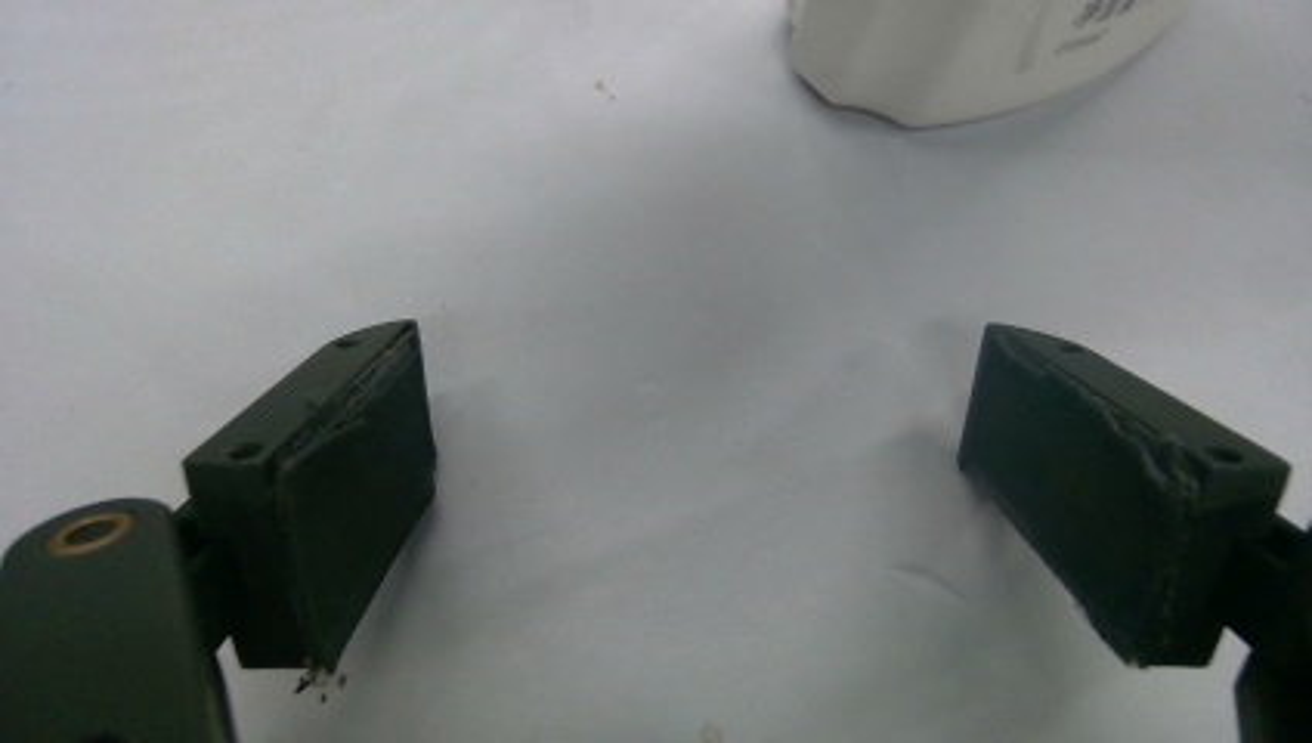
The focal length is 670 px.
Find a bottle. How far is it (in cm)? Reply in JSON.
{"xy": [936, 63], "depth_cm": 11.4}
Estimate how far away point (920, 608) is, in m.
0.096
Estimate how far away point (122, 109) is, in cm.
13.0
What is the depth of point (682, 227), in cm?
12.1
